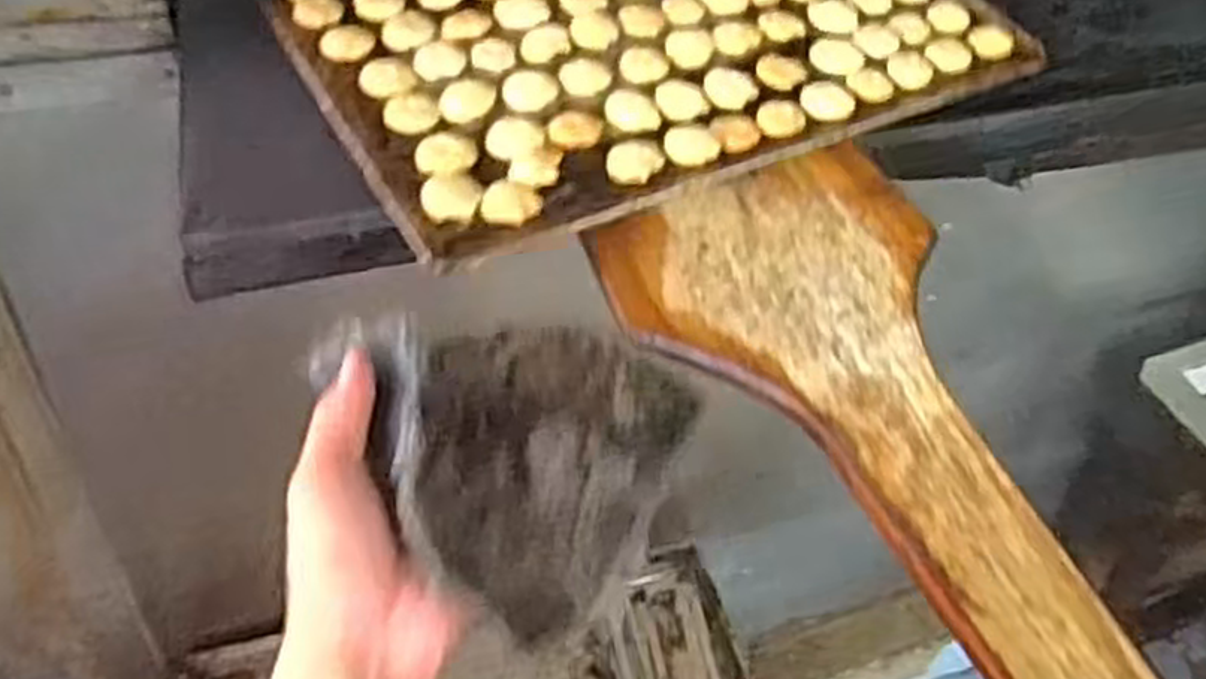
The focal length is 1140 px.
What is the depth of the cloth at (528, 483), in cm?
53.7
